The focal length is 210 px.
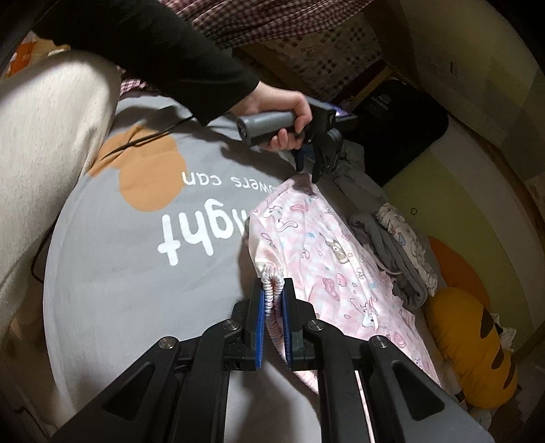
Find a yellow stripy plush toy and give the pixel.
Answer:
[473,347]

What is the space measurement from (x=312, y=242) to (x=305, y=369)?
0.623 feet

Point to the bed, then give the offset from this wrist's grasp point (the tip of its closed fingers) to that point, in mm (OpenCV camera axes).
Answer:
(136, 272), offset (-83, -11, -24)

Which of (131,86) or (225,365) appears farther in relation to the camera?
(131,86)

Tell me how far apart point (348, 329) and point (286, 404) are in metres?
0.102

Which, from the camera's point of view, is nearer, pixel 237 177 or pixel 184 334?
pixel 184 334

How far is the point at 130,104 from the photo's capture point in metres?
0.193

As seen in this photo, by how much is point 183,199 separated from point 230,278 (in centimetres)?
7.4

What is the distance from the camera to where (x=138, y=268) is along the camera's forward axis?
107mm

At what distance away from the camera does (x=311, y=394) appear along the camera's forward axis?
0.345 feet

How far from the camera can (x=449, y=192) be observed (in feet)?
2.725

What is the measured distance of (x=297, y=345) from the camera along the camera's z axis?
70 mm

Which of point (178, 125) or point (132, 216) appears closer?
point (132, 216)

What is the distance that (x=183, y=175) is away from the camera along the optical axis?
6.81 inches

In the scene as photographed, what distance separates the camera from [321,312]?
0.161 meters

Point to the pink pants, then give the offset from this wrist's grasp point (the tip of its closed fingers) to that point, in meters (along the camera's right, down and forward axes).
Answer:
[326,258], offset (0.063, -0.002, 0.114)

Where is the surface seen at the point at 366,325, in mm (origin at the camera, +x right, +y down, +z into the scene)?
(103, 104, 196)

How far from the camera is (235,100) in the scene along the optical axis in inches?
8.02

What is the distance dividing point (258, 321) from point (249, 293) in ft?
0.198

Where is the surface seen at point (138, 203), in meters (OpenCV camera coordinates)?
(-0.100, -0.019, 0.131)
